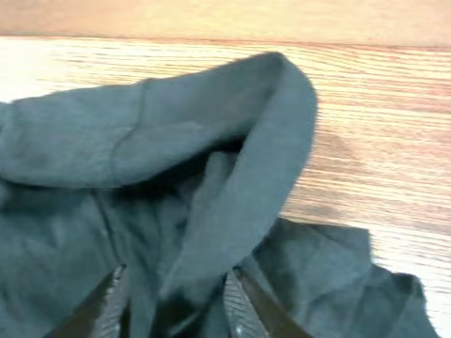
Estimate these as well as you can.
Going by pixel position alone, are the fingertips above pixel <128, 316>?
yes

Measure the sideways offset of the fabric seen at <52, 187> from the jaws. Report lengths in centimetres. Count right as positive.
-6.3

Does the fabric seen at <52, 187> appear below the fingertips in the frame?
no

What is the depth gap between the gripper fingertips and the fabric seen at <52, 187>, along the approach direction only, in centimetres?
5.6

